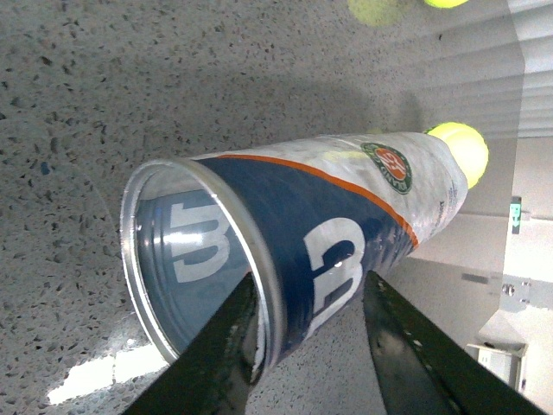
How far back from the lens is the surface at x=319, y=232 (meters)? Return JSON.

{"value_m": 0.099}

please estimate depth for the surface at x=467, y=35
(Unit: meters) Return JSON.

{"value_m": 0.482}

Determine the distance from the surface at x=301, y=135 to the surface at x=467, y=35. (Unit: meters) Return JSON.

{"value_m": 0.429}

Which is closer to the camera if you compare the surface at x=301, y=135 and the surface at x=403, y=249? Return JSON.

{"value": "surface at x=403, y=249"}

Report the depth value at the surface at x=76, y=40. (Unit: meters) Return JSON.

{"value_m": 0.110}

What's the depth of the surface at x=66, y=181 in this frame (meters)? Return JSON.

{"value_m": 0.111}

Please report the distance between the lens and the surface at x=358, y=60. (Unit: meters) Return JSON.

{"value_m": 0.255}

